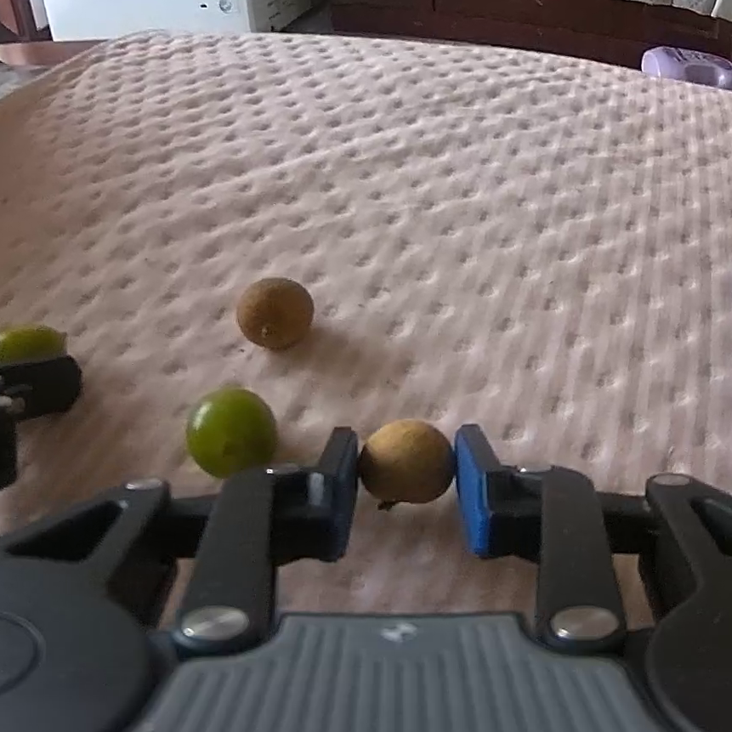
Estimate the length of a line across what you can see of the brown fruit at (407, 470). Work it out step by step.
Real size ≈ 1.8 cm
Opposite edges: (400, 420), (412, 504)
Apparent size = √((412 - 400)² + (504 - 420)²) = 85 px
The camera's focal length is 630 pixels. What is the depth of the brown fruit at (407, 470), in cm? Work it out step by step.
Distance = focal length · real size / apparent size = 630 · 1.8 / 85 = 13.3 cm
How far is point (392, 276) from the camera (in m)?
0.243
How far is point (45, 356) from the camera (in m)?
0.182
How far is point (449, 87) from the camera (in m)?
0.366
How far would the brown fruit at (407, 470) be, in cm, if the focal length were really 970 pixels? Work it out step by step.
Distance = focal length · real size / apparent size = 970 · 1.8 / 85 = 20.5 cm
